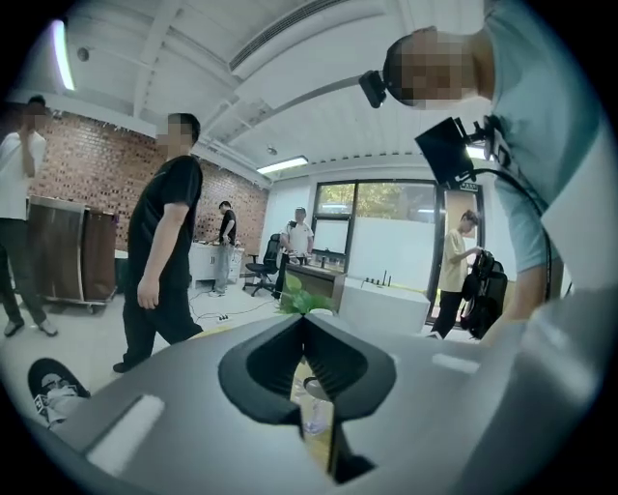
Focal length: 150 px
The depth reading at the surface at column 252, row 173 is 3.3 m.
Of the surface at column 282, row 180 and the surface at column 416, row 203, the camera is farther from the surface at column 282, row 180.
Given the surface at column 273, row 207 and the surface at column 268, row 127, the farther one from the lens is the surface at column 273, row 207.
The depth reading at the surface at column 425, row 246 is 2.2 m.
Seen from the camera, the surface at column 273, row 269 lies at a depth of 2.8 m.
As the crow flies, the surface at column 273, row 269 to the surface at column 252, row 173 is 2.4 m.
